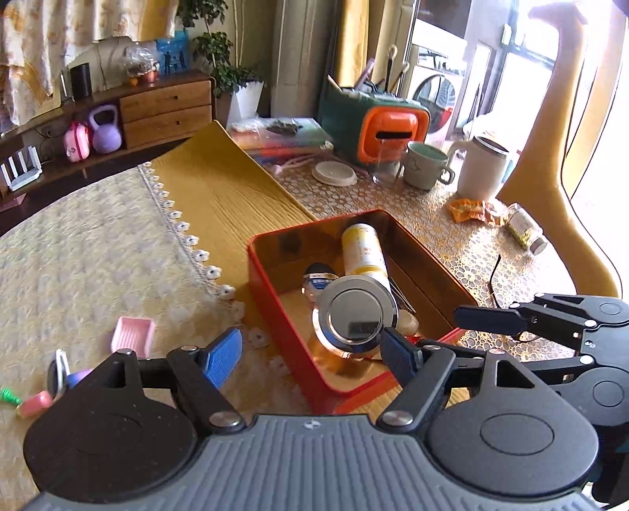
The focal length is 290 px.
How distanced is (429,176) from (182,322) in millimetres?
483

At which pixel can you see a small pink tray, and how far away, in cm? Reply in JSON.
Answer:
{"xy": [134, 334], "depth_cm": 25.5}

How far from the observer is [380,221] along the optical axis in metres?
0.36

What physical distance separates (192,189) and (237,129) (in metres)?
0.17

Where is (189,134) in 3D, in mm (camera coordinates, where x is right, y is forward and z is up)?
(-661, 1396, 692)

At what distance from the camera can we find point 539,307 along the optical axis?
0.15 m

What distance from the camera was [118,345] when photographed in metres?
0.24

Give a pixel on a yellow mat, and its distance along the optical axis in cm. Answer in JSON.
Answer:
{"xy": [220, 197], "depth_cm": 44.6}

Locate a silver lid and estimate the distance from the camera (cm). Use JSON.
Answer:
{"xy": [356, 311], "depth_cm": 25.4}

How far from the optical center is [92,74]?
1063mm

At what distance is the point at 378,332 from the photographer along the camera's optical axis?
0.802 feet

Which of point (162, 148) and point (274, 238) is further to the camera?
point (162, 148)

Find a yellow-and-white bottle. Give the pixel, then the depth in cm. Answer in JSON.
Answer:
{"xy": [364, 252], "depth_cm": 31.1}

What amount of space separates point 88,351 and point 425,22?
6.599ft

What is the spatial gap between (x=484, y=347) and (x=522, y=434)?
1.001 feet

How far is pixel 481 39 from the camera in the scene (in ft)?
5.04

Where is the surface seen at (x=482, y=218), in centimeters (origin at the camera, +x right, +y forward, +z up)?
(32.0, 48.3, 8.2)

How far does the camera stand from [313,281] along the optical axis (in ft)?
1.02

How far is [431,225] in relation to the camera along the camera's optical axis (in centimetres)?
45.9

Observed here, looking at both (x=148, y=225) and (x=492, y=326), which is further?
(x=148, y=225)

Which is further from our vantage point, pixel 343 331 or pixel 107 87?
pixel 107 87
